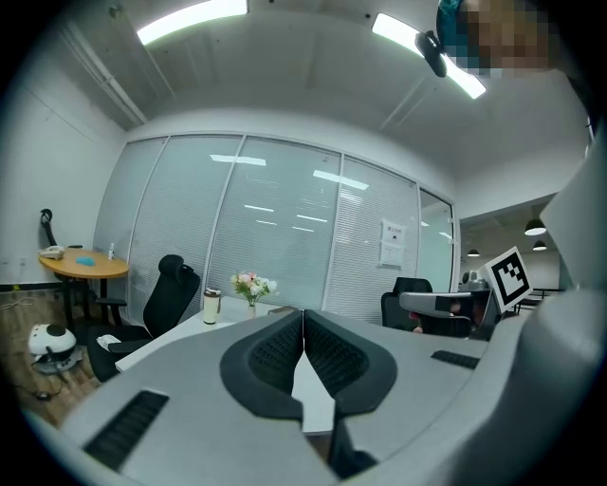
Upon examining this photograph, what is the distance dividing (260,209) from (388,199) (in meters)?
1.404

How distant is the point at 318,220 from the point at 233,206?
2.639 feet

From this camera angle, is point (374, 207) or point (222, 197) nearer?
point (222, 197)

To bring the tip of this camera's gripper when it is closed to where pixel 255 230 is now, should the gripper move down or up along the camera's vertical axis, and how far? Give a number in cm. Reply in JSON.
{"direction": "up", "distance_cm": 14.3}

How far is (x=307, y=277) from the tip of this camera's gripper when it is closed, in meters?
1.202

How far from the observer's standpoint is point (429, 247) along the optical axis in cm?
153.9

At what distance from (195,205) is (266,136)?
102.8 cm

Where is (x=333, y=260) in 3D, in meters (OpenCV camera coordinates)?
(0.295, 0.191, 1.313)

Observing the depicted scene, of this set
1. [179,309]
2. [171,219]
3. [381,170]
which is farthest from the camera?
[381,170]

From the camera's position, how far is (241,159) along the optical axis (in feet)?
4.285

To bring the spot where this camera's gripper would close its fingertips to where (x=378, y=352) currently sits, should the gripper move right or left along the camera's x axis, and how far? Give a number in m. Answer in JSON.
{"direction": "right", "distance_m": 0.027}

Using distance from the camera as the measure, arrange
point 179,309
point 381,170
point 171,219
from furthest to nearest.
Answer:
point 381,170, point 171,219, point 179,309

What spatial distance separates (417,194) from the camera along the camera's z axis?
1.549 m

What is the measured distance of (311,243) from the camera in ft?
4.301

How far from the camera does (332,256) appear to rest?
4.290ft

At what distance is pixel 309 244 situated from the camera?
130.7cm

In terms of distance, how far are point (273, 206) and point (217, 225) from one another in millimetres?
551

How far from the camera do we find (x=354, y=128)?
1.546 meters

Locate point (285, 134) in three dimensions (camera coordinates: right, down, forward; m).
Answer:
(-0.177, -1.189, 1.398)

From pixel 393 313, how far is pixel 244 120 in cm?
256.5

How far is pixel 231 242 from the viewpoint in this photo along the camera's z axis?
4.003ft

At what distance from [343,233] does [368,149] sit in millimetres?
1163

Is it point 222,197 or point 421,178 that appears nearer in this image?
point 222,197

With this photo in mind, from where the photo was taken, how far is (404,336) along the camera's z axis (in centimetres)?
5.9

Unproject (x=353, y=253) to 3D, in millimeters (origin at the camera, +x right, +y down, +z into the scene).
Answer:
(502, 135, 1350)

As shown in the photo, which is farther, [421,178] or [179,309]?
[421,178]

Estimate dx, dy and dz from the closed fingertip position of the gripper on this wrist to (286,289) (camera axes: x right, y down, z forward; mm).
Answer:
(-141, 393, 1132)
